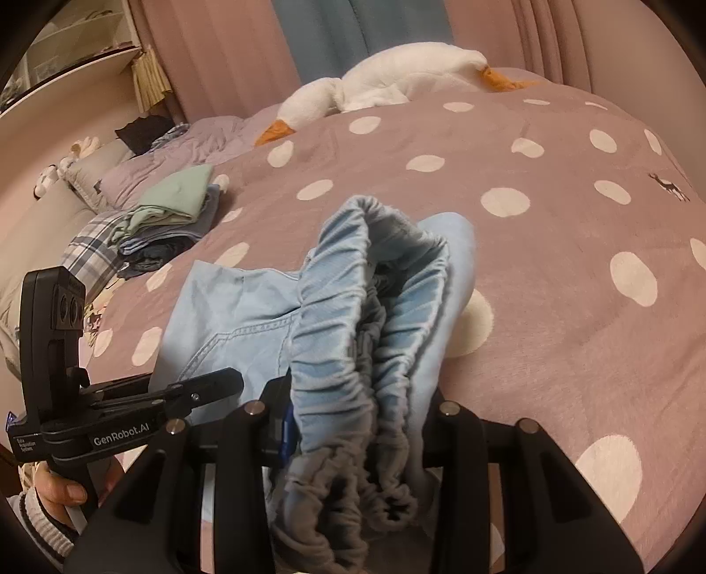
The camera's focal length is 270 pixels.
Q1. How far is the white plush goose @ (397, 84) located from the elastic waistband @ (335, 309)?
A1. I get 716 mm.

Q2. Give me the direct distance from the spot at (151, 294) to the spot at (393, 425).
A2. Close to 509 mm.

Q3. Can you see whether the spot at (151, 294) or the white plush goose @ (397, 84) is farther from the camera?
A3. The white plush goose @ (397, 84), I'd say.

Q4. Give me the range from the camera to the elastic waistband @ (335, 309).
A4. Depth: 80 mm.

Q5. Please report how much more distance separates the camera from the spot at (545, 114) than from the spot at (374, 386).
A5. Just about 277 mm.

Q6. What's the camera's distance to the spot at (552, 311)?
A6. 177 mm from the camera.

